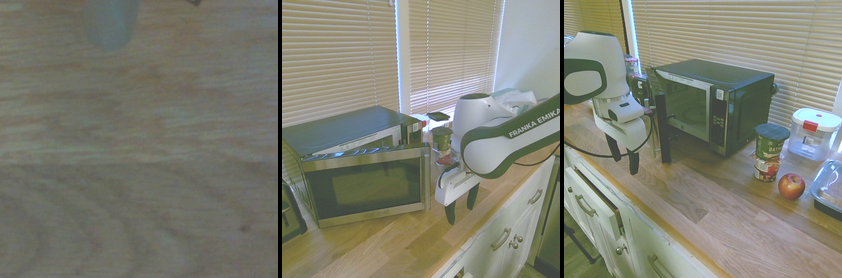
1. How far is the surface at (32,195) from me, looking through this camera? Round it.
9 inches
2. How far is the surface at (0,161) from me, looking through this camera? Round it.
9 inches
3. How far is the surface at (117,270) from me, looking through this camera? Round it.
9 inches
